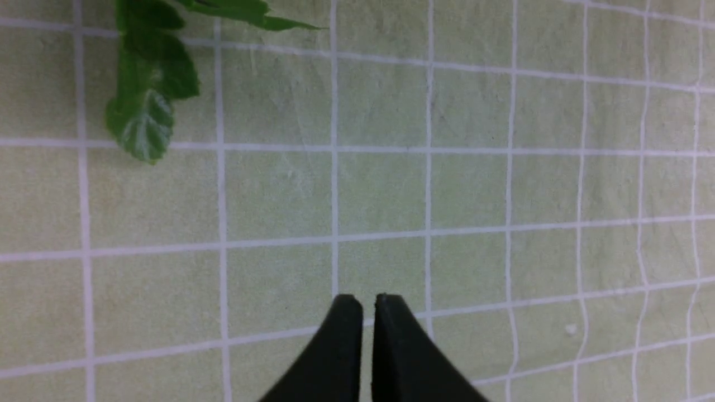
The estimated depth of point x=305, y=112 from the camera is 21.5 centimetres.
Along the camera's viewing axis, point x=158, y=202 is 19.4 centimetres out.
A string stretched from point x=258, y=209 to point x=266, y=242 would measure 1.5 centimetres.
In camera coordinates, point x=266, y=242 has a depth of 21.1 centimetres.
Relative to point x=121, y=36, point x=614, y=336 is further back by 11.1 centimetres.
